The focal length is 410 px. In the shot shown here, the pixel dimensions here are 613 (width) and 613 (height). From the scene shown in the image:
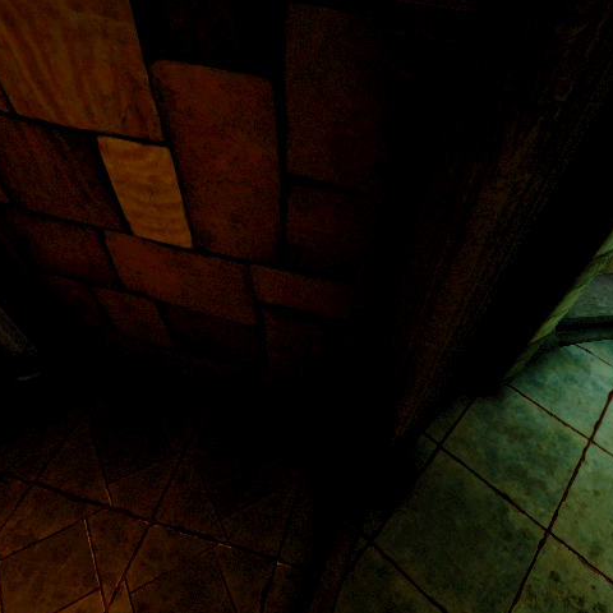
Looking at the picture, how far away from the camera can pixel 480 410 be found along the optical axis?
4.22m

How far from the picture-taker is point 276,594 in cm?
327

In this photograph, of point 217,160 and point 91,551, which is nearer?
point 217,160

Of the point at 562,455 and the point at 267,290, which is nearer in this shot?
the point at 267,290

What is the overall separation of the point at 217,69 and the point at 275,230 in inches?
34.6

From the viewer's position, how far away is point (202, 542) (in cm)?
351

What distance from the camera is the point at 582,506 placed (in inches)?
142

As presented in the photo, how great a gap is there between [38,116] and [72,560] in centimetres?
330

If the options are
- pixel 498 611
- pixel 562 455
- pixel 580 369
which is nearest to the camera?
pixel 498 611

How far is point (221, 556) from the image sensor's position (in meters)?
3.44

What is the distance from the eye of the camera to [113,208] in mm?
2741

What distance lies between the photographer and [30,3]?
189cm

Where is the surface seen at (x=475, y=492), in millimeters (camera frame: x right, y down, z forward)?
(1575, 1719, 3695)

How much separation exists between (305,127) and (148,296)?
2102 millimetres

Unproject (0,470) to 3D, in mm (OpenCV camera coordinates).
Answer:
(-2743, 1477, 3889)

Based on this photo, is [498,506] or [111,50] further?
[498,506]

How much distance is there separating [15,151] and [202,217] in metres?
1.20

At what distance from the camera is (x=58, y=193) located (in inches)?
110

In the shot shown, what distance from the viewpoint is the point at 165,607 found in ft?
10.6

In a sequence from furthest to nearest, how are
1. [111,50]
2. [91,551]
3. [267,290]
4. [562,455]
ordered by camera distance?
[562,455]
[91,551]
[267,290]
[111,50]

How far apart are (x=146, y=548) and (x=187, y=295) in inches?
84.2

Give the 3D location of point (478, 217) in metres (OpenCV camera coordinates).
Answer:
(0.66, -0.34, 1.53)

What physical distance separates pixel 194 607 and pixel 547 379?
407cm
